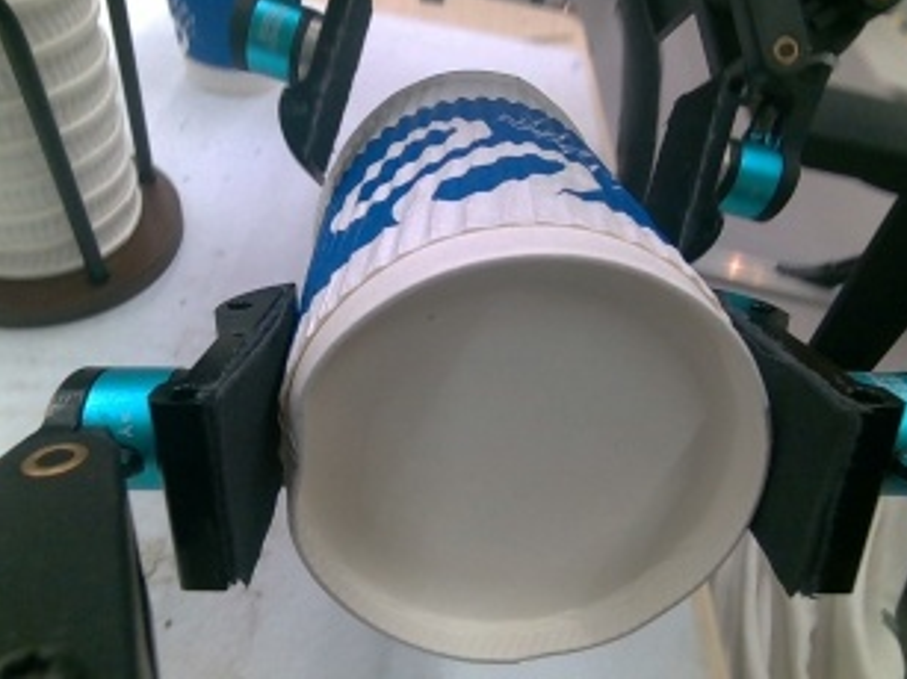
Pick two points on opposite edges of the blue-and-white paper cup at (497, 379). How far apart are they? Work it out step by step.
Physical size ≈ 6.0 cm
Opposite edges: (299, 543), (664, 242)
Size in pixels = √((664 - 299)² + (543 - 242)²) = 473 px
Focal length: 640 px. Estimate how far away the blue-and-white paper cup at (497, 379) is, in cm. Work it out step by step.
Distance from the camera = focal length · physical size / size in pixels = 640 · 6.0 / 473 = 8.1 cm
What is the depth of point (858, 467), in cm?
7.0
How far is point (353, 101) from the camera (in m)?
0.388
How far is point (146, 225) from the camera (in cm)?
27.1
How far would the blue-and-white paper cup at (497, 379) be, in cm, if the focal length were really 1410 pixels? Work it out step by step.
Distance from the camera = focal length · physical size / size in pixels = 1410 · 6.0 / 473 = 17.9 cm
